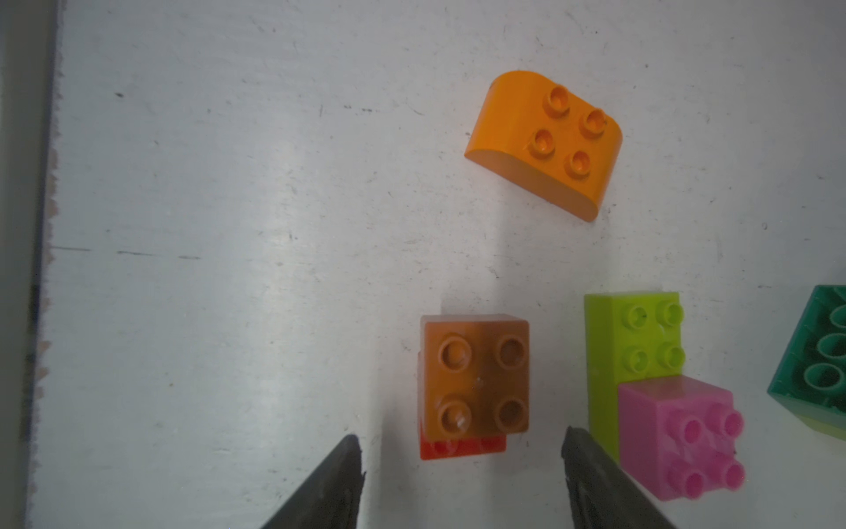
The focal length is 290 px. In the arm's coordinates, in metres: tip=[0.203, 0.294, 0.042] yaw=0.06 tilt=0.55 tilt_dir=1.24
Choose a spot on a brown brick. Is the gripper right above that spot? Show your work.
Brown brick: at (475, 373)
Spot straight below the gripper: (452, 439)
Offset right in the picture ≈ 0.005 m
Offset up in the picture ≈ 0.022 m
Picture right, in the arm's axes = (cos(yaw), sin(yaw)) = (cos(0.06), sin(0.06)) = (0.998, 0.060)
Picture up, in the arm's axes = (-sin(yaw), cos(yaw)) = (-0.060, 0.998)
Move = offset right · picture right + offset up · picture up = 0.005 · (0.998, 0.060) + 0.022 · (-0.060, 0.998) = (0.004, 0.022) m
Goal = tip + move = (0.203, 0.294) + (0.004, 0.022) = (0.207, 0.316) m
Length of the move = √(0.004² + 0.022²) = 0.022 m
Lined up (within 0.02 m)? 0.022 ≥ 0.02, so no
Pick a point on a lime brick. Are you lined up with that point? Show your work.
Lime brick: at (632, 334)
Spot straight below the gripper: (452, 439)
Offset right in the picture ≈ 0.076 m
Offset up in the picture ≈ 0.030 m
Picture right, in the arm's axes = (cos(yaw), sin(yaw)) = (cos(0.06), sin(0.06)) = (0.998, 0.060)
Picture up, in the arm's axes = (-sin(yaw), cos(yaw)) = (-0.060, 0.998)
Move = offset right · picture right + offset up · picture up = 0.076 · (0.998, 0.060) + 0.030 · (-0.060, 0.998) = (0.074, 0.034) m
Goal = tip + move = (0.203, 0.294) + (0.074, 0.034) = (0.277, 0.328) m
Length of the move = √(0.074² + 0.034²) = 0.081 m
Lined up (within 0.02 m)? 0.081 ≥ 0.02, so no
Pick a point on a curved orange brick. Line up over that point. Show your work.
Curved orange brick: at (545, 142)
Spot straight below the gripper: (452, 439)
Offset right in the picture ≈ 0.037 m
Offset up in the picture ≈ 0.100 m
Picture right, in the arm's axes = (cos(yaw), sin(yaw)) = (cos(0.06), sin(0.06)) = (0.998, 0.060)
Picture up, in the arm's axes = (-sin(yaw), cos(yaw)) = (-0.060, 0.998)
Move = offset right · picture right + offset up · picture up = 0.037 · (0.998, 0.060) + 0.100 · (-0.060, 0.998) = (0.031, 0.102) m
Goal = tip + move = (0.203, 0.294) + (0.031, 0.102) = (0.234, 0.396) m
Length of the move = √(0.031² + 0.102²) = 0.107 m
Lined up before moving (within 0.02 m)? 0.107 ≥ 0.02, so no
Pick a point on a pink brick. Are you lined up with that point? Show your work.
Pink brick: at (686, 435)
Spot straight below the gripper: (452, 439)
Offset right in the picture ≈ 0.080 m
Offset up in the picture ≈ 0.000 m
Picture right, in the arm's axes = (cos(yaw), sin(yaw)) = (cos(0.06), sin(0.06)) = (0.998, 0.060)
Picture up, in the arm's axes = (-sin(yaw), cos(yaw)) = (-0.060, 0.998)
Move = offset right · picture right + offset up · picture up = 0.080 · (0.998, 0.060) + 0.000 · (-0.060, 0.998) = (0.080, 0.005) m
Goal = tip + move = (0.203, 0.294) + (0.080, 0.005) = (0.283, 0.299) m
Length of the move = √(0.080² + 0.005²) = 0.080 m
Lined up (within 0.02 m)? 0.080 ≥ 0.02, so no
